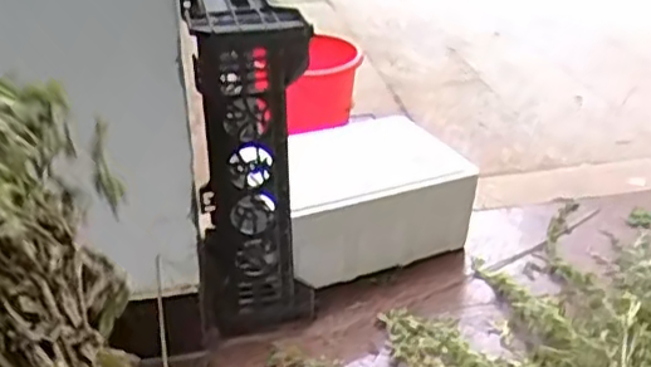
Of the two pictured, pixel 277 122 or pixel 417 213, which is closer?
pixel 277 122

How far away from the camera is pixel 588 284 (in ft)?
4.292

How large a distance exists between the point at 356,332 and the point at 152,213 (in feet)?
1.263

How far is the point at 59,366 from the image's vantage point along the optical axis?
378mm

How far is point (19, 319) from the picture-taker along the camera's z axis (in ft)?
1.250

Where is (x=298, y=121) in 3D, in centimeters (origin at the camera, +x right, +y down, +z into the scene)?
(-6.8, -15.6, 190.2)

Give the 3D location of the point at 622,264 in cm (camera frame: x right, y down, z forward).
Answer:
(53.3, 14.5, 136.6)

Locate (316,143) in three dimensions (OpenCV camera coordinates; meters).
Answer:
(-0.016, -0.069, 1.320)

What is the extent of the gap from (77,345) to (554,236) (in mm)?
1185

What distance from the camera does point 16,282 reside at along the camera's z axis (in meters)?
0.388

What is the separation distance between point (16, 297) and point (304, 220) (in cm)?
91.1

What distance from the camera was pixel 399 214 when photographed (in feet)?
4.198

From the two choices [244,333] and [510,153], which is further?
[510,153]

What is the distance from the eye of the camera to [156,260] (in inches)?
43.58

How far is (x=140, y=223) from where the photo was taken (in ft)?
3.567

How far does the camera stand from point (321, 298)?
124.2 cm

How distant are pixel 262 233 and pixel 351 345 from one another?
236mm

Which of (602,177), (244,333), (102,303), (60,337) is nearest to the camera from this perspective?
(60,337)

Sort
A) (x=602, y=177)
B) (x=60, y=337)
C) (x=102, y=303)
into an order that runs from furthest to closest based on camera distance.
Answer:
1. (x=602, y=177)
2. (x=102, y=303)
3. (x=60, y=337)

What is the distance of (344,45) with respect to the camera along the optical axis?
181.0cm

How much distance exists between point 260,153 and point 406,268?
40.3 cm

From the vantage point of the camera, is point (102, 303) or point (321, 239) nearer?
point (102, 303)

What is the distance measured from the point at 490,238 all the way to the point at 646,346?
0.405 m
